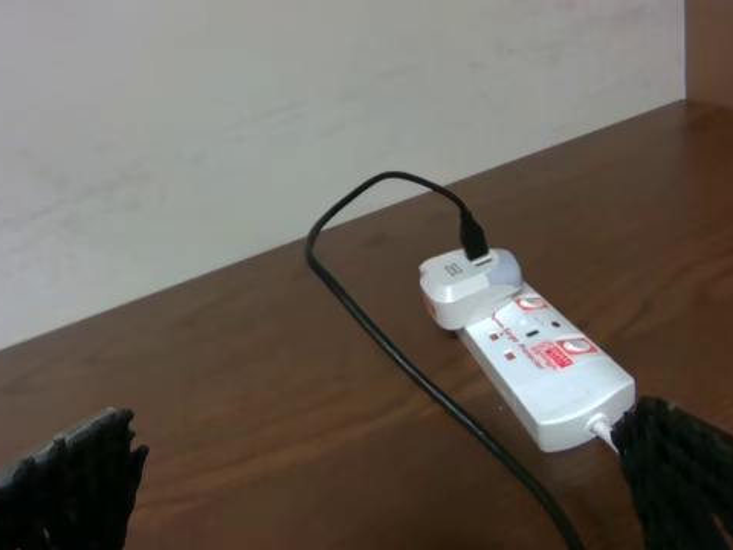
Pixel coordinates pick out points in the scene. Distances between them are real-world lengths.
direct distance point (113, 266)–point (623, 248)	54.5 centimeters
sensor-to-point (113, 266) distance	58.6 centimeters
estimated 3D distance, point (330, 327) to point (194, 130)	28.0 centimeters
